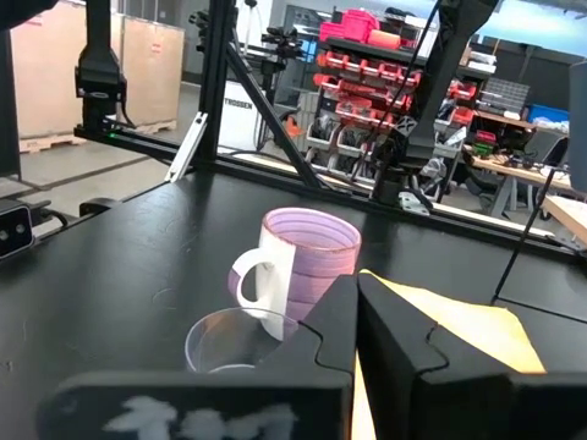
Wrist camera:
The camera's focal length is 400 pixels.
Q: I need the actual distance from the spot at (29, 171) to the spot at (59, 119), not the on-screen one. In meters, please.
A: 0.574
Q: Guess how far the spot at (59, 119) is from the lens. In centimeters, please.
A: 309.8
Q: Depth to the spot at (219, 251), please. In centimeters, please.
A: 48.6
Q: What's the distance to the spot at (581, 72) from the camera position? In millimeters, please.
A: 355
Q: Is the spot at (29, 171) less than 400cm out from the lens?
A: Yes
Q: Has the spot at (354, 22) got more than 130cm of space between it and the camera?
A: Yes
